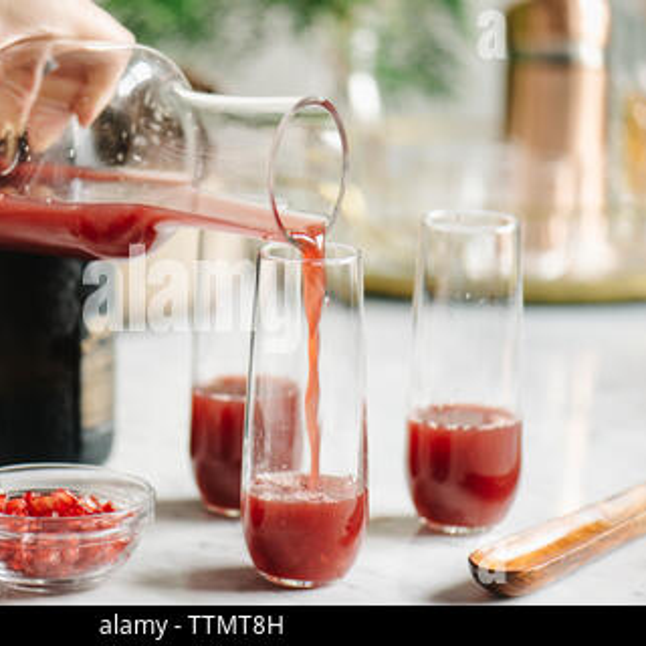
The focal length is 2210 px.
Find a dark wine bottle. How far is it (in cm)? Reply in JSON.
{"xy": [23, 360], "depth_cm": 110.7}
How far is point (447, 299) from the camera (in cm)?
107.3
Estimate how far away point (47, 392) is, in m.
1.11
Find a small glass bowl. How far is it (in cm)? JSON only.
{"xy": [55, 535], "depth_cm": 96.5}
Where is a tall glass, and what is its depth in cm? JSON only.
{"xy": [307, 416], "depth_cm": 99.4}
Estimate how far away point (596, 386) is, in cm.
132.8
